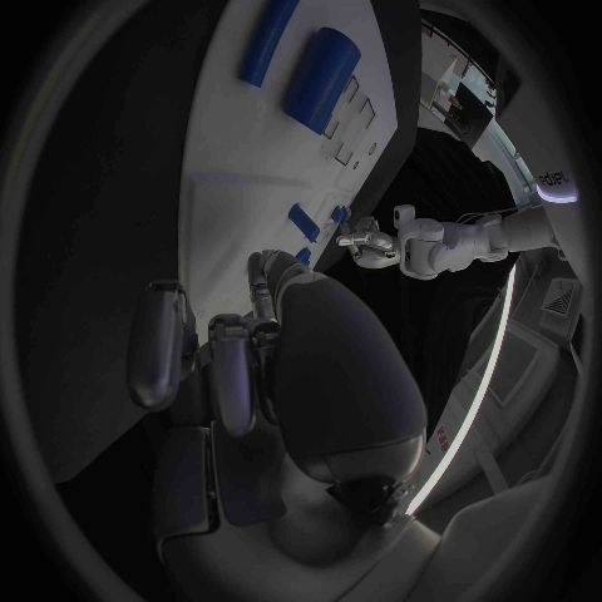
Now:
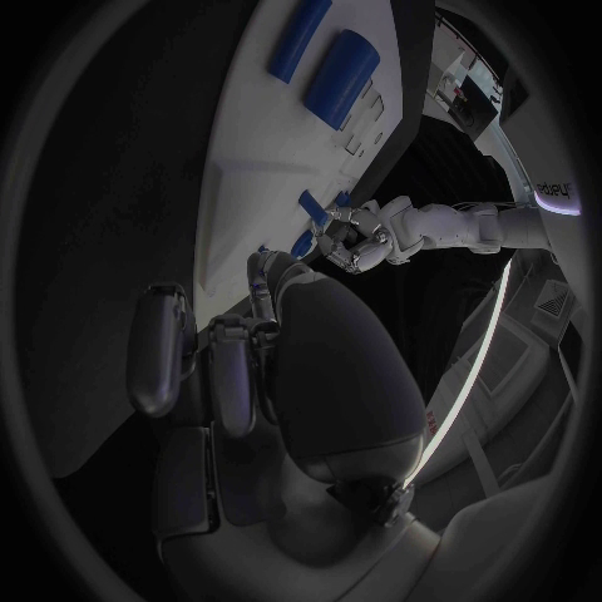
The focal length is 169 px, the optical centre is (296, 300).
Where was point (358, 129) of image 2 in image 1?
[348, 137]
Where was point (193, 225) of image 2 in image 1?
[175, 242]
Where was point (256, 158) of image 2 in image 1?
[237, 171]
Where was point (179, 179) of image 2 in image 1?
[156, 195]
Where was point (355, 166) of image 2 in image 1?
[350, 179]
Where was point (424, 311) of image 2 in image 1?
[431, 325]
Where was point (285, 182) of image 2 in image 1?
[270, 195]
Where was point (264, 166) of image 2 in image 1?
[245, 179]
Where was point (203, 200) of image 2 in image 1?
[182, 216]
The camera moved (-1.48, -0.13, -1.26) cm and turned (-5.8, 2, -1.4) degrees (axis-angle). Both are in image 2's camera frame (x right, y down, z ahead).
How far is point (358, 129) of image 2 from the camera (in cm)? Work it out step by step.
Same point in image 1: (348, 137)
Lens distortion: too large to triangulate
Depth ≈ 14.4 cm
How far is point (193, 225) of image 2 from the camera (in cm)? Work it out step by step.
Same point in image 1: (175, 242)
Lens distortion: too large to triangulate
Depth ≈ 11.0 cm
